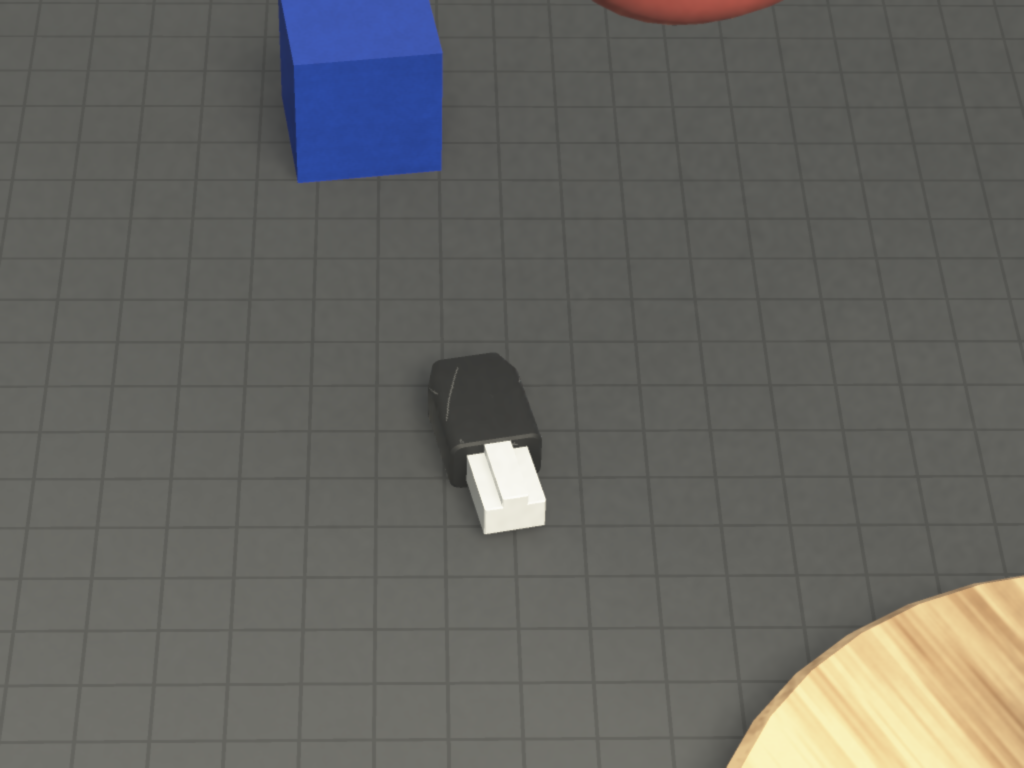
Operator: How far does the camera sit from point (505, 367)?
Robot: 0.553 meters
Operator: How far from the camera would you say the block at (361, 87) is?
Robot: 0.598 meters
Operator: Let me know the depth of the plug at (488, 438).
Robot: 0.539 meters
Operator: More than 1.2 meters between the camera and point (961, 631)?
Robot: no
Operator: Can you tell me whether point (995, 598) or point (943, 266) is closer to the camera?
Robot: point (995, 598)
